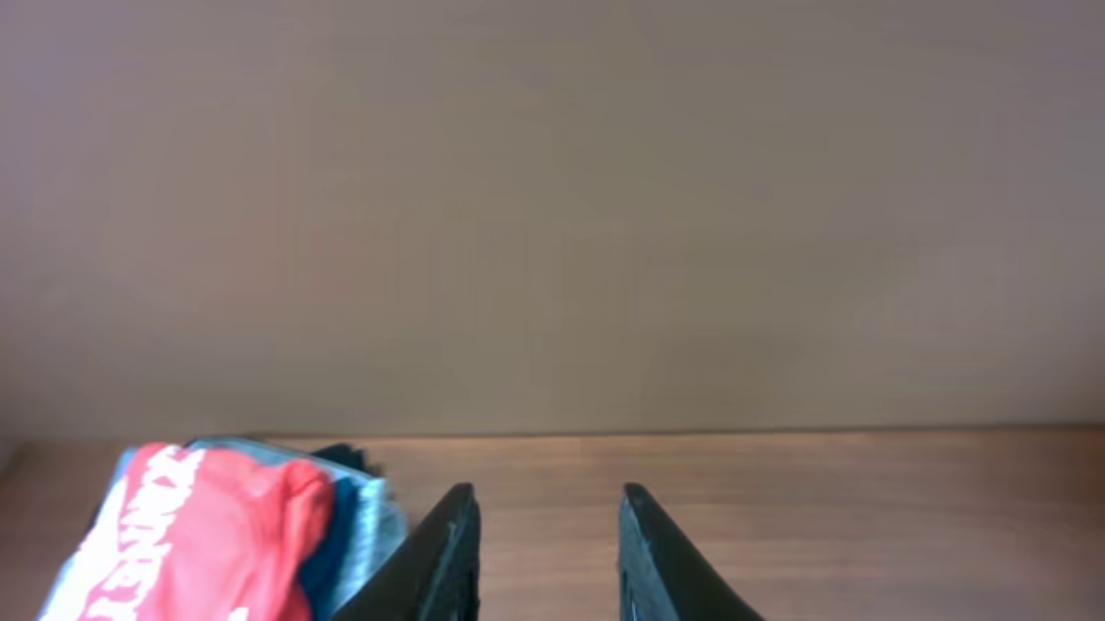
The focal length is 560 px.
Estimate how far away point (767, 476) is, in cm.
64.4
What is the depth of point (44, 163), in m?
0.447
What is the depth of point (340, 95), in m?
0.416
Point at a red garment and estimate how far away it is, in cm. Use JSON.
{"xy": [225, 518], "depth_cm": 45.1}
